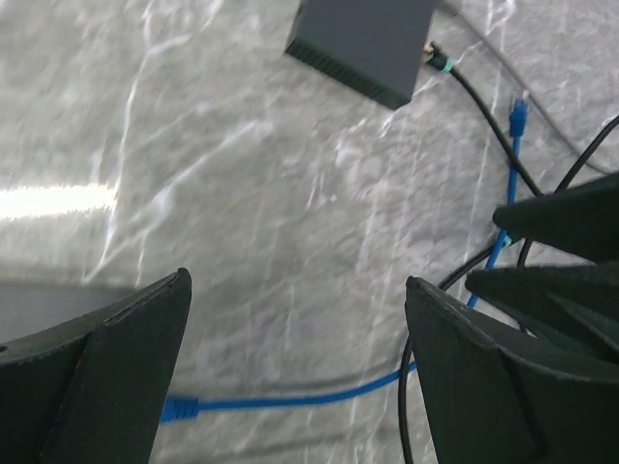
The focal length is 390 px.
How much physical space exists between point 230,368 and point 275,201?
117mm

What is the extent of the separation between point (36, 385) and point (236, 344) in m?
0.202

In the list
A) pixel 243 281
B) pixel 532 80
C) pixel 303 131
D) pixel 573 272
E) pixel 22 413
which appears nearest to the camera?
pixel 22 413

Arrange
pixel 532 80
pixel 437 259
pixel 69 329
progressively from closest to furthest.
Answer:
pixel 69 329, pixel 437 259, pixel 532 80

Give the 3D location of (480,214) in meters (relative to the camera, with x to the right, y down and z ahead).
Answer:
(0.157, -0.016, 0.358)

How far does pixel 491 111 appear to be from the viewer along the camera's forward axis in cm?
36.8

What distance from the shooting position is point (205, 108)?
0.854 ft

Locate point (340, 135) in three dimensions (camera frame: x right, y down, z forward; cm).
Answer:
(2.3, -7.4, 30.1)

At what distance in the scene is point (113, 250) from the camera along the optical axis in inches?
9.25

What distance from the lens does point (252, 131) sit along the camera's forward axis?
27.3 cm

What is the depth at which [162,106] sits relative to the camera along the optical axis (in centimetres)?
24.9

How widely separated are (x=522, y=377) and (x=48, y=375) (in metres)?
0.083

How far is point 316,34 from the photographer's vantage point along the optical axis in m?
0.267

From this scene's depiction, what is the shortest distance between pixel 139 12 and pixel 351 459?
0.343m

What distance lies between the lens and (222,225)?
262 mm

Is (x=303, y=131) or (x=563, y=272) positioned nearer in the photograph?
(x=563, y=272)

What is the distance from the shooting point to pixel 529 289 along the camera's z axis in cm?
16.9

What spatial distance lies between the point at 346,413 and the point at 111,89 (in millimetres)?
274

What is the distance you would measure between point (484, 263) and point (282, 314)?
0.649ft

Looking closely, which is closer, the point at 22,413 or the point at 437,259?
the point at 22,413

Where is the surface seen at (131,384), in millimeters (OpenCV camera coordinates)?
(-46, 40, 101)

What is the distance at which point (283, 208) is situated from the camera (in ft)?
0.919

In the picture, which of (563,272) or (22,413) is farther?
(563,272)
